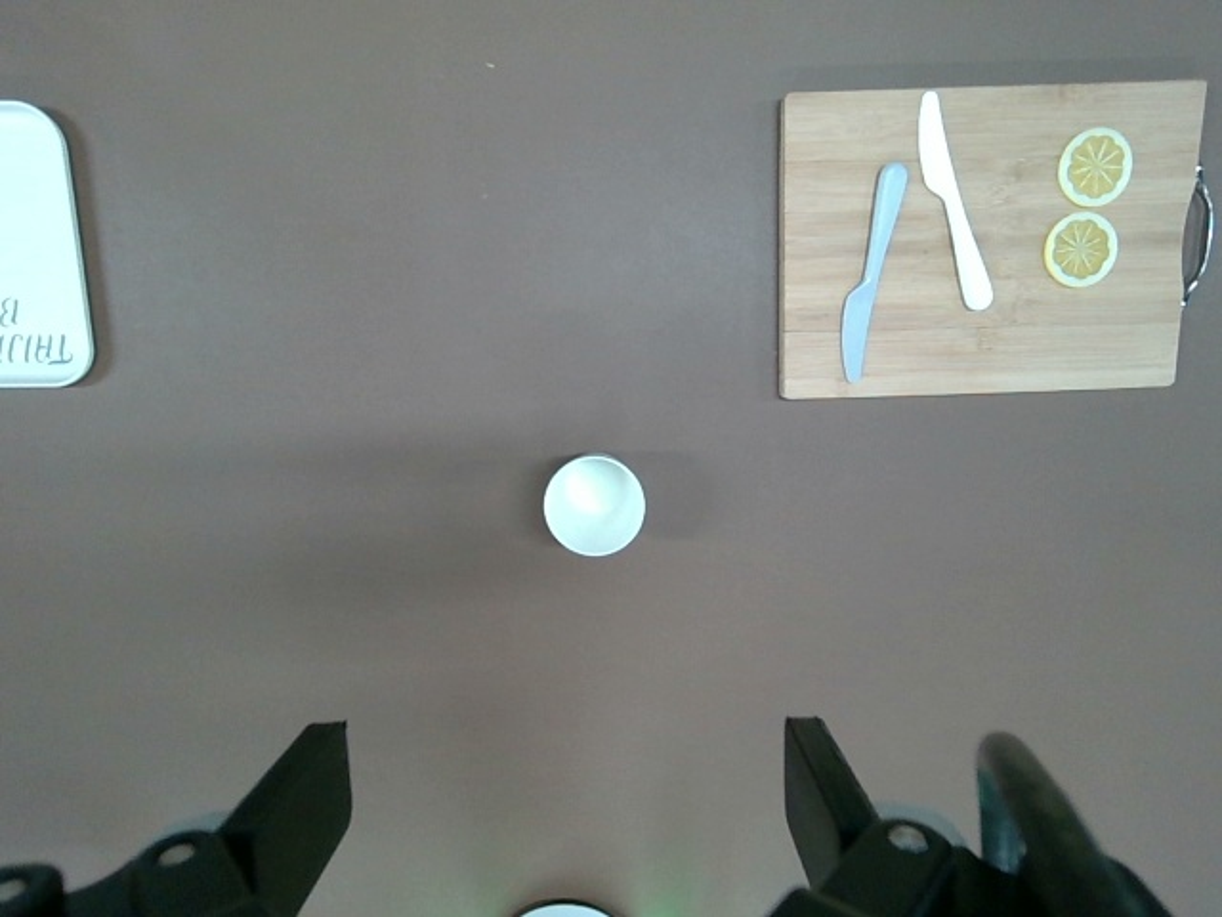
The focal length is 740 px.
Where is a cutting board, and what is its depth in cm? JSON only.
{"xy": [1045, 335], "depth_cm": 61.0}
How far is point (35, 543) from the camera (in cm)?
64.6
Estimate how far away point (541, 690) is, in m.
0.67
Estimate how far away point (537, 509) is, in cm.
64.4
